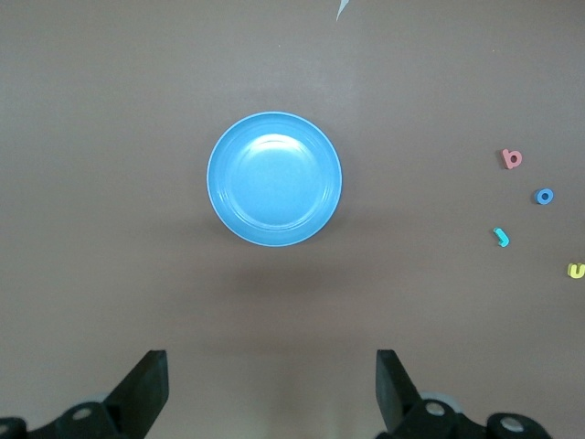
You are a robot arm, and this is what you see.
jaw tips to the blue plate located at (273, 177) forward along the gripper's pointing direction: 382 millimeters
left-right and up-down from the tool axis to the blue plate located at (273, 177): 23 millimeters to the left, 98 millimeters up
